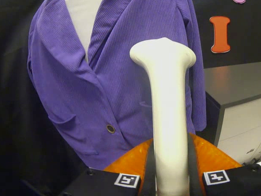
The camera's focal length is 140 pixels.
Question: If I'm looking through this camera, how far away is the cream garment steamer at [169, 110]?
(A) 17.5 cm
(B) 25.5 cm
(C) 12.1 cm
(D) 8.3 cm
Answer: (C)

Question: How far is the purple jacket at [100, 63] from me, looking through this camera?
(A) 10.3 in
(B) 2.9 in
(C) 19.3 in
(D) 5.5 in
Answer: (A)

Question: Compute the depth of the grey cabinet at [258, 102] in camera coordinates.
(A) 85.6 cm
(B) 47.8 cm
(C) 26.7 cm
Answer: (C)

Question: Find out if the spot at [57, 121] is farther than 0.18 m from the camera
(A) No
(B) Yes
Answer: (B)

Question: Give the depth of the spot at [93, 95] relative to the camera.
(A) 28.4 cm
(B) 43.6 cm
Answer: (A)

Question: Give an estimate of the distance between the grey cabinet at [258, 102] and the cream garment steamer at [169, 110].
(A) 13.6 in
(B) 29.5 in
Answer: (A)

